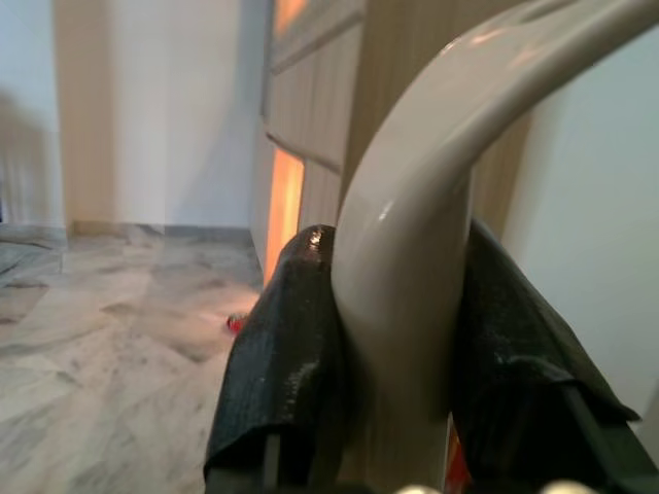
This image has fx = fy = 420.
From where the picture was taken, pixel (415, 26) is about 822 mm away.
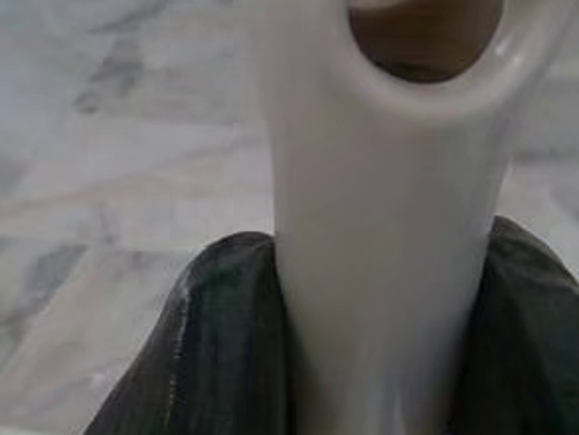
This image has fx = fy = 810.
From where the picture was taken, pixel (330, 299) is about 75 mm away.
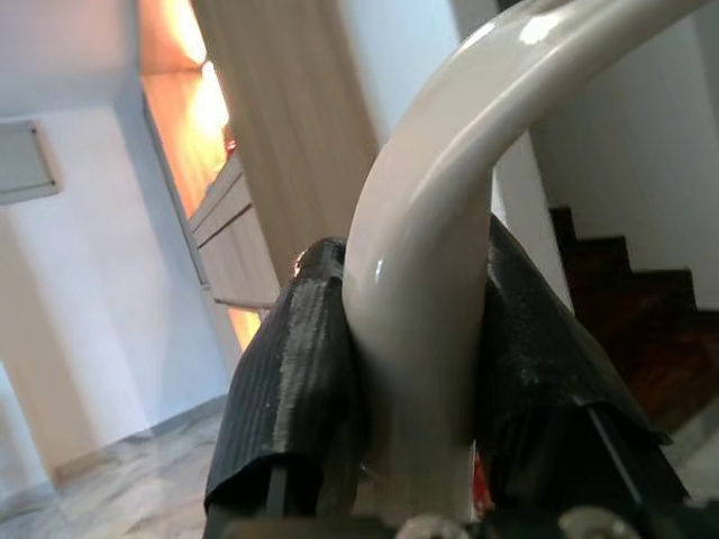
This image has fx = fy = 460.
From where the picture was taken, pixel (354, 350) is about 66 mm away.
